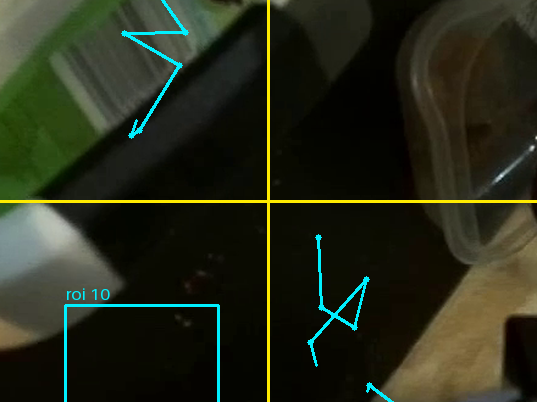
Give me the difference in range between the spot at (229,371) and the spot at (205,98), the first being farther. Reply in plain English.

11.9cm more distance.

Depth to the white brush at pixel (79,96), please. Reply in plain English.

Maybe 16.6cm.

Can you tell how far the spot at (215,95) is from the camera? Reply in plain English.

Estimated at 14.5cm.

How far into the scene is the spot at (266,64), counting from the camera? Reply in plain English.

14.7cm.

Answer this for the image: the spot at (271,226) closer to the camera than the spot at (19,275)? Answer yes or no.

No.

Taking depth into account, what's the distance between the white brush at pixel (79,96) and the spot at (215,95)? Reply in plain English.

I'd say 3.3cm.

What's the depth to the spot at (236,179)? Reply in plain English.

Approximately 14.9cm.

